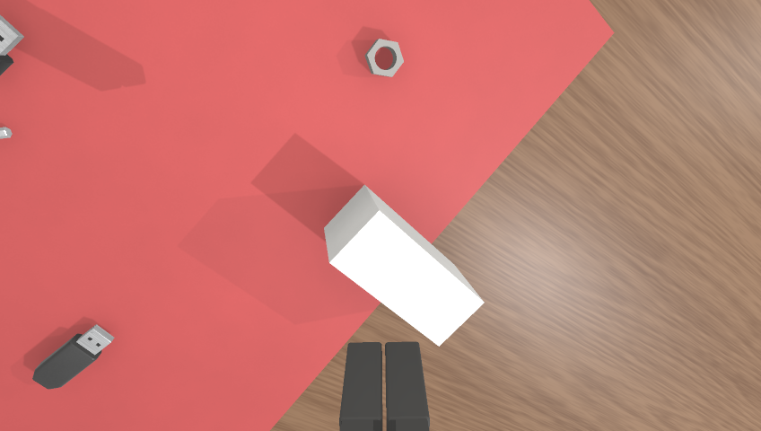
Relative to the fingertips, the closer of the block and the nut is the block.
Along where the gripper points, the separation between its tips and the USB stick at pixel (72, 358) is 7.4 centimetres.
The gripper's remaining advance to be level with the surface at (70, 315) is 8.4 centimetres.
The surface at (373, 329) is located 13.8 centimetres from the end effector's fingertips.
